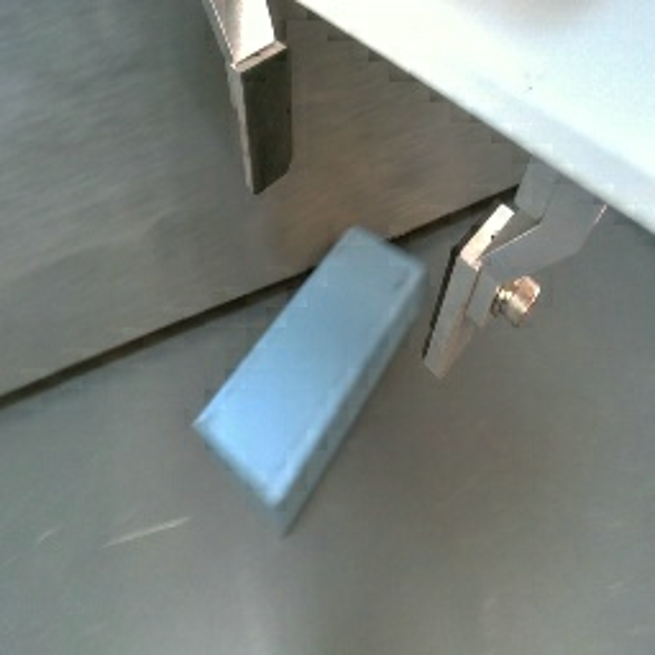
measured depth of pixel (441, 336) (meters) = 0.123
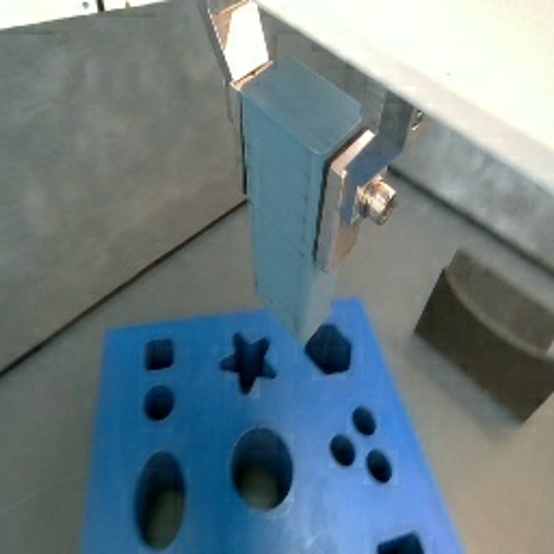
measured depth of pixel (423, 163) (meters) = 0.549
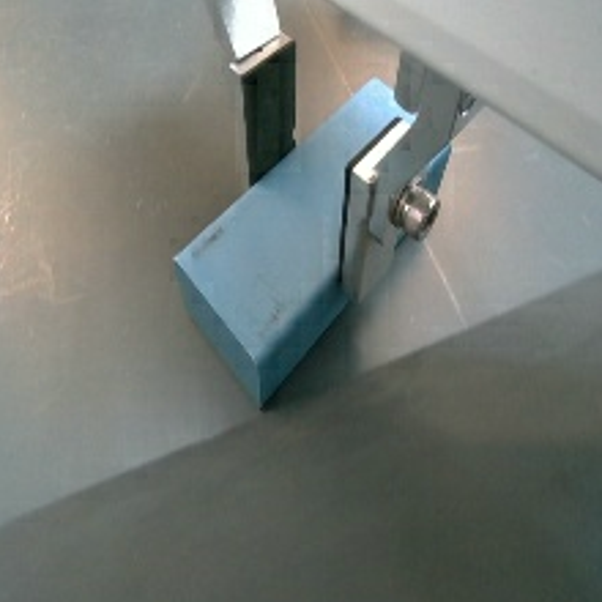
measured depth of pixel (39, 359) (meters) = 0.146
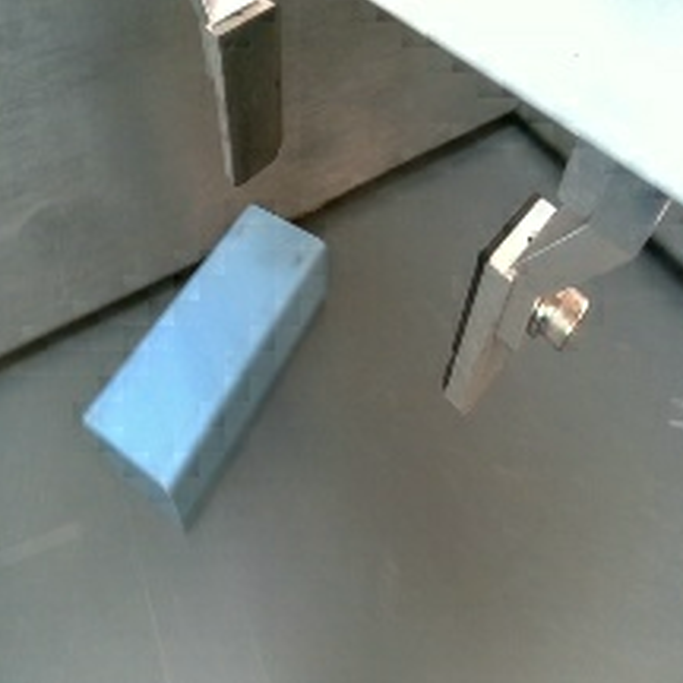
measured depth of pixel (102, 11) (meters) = 0.204
